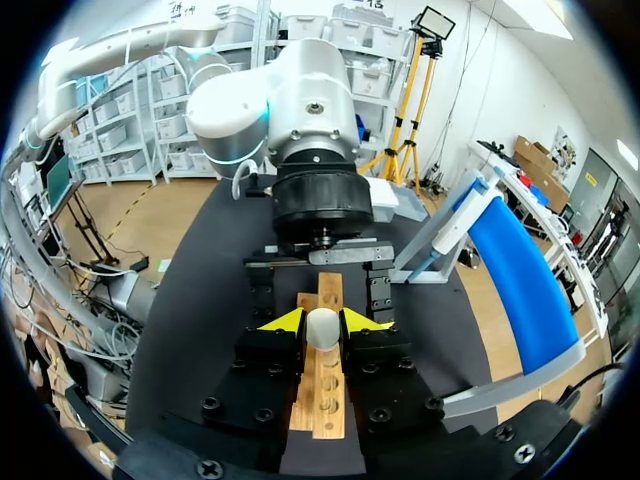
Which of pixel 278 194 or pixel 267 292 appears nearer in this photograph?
pixel 278 194

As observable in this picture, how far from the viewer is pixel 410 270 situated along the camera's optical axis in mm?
447

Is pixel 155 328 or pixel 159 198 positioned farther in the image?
pixel 159 198

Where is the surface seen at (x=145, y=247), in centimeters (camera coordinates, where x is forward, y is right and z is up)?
(126.2, -146.2, -11.4)

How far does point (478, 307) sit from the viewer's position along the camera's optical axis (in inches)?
48.00

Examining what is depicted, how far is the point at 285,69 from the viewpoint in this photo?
0.589 feet

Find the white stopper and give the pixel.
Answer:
(322, 331)

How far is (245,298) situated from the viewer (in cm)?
36.0

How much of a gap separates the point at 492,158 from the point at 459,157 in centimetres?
76.0

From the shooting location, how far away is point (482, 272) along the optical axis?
147.7 cm

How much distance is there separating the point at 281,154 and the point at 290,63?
0.116 metres

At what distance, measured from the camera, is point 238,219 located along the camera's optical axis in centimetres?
51.1

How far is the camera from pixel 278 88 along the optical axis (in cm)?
18.2

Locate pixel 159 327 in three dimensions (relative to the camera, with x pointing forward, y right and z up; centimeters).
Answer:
(27.6, -31.0, -17.7)

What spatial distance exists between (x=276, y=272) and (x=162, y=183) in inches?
96.15

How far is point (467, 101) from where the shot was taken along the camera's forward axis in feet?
5.522

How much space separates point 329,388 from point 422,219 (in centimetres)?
50.6

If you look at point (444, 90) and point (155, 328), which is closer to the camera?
point (155, 328)
